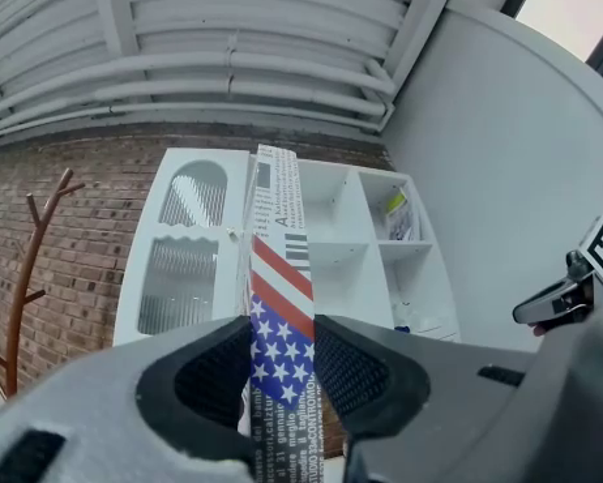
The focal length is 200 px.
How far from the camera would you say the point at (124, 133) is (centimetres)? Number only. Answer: 88.6
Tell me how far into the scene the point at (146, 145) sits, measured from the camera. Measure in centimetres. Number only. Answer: 89.5
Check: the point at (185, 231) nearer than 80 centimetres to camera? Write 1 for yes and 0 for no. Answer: 1
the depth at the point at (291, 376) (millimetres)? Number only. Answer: 92
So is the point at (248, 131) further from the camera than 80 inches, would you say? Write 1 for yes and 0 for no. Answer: 0
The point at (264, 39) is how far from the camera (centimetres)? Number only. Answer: 90.2
